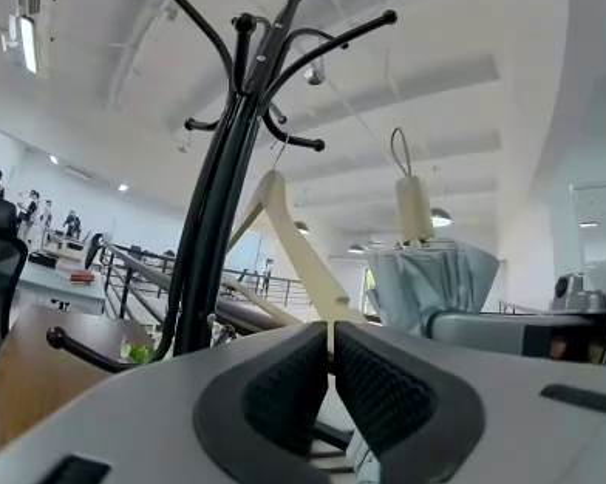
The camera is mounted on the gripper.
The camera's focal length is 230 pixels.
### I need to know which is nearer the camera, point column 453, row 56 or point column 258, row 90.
point column 258, row 90

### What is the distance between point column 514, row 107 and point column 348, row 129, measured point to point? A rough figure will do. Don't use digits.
two hundred fifty-three centimetres

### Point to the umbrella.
column 432, row 285

